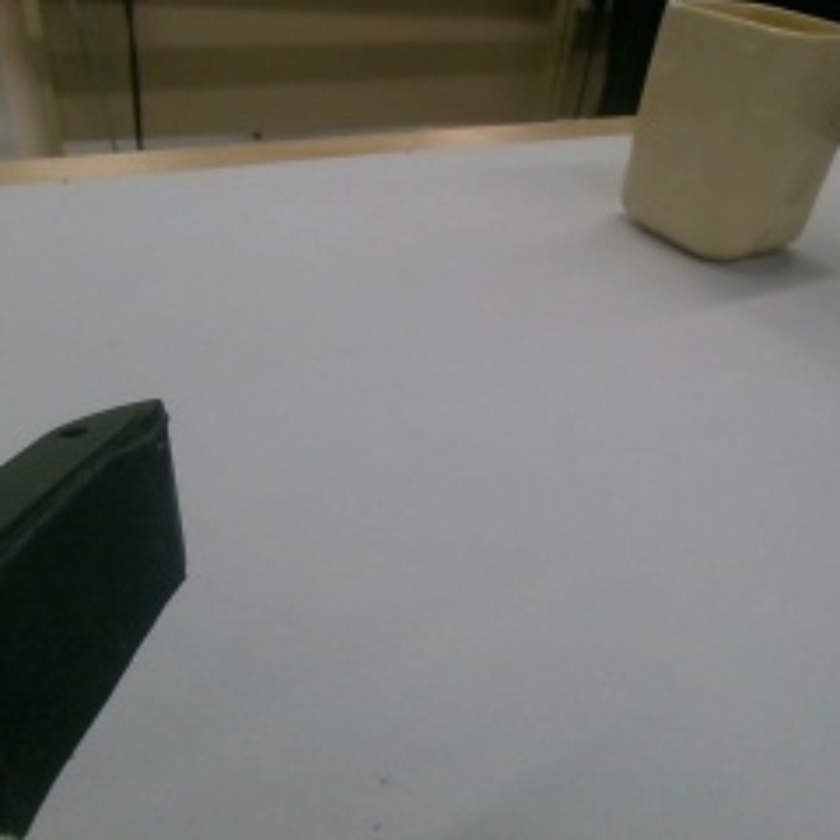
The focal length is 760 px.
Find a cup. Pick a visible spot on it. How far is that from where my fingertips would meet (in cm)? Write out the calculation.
Where the fingertips would meet: at (545, 463), depth ≈ 11.2 cm
Cup: at (757, 75), depth ≈ 33.6 cm
Forward = object depth − fingertip depth = 33.6 − 11.2 = 22.4 cm
Right of the fingertips ≈ 11.6 cm
Down from the fingertips ≈ -16.0 cm
Distance = √(forward² + right² + down²) = √(22.4² + 11.6² + (-16.0)²) = 29.9 cm
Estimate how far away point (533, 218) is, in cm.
40.9
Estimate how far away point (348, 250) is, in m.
0.35
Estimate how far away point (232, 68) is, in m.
1.48
